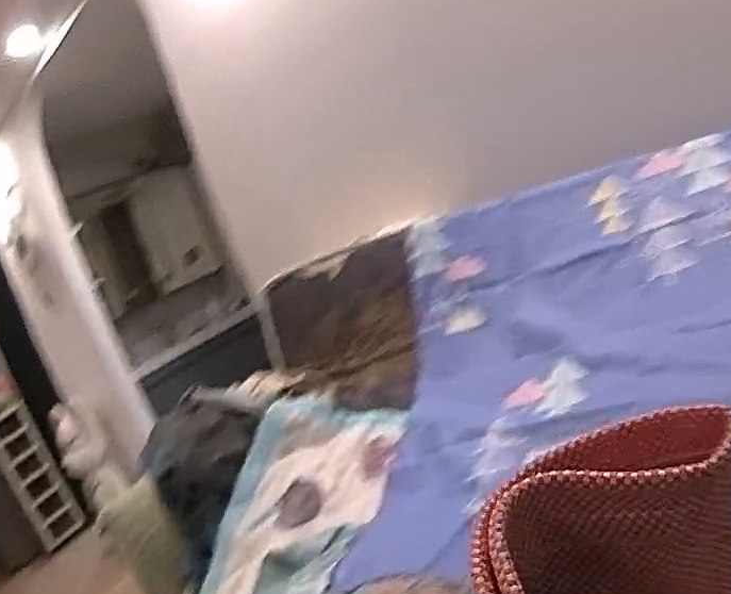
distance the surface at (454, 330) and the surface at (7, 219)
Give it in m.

2.735 m

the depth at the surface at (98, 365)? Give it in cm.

295.6 cm

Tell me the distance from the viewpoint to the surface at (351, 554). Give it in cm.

100.2 cm

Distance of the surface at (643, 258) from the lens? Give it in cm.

105.7 cm

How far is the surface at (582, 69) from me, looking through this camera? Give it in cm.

122.7 cm

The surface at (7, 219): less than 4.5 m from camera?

Yes

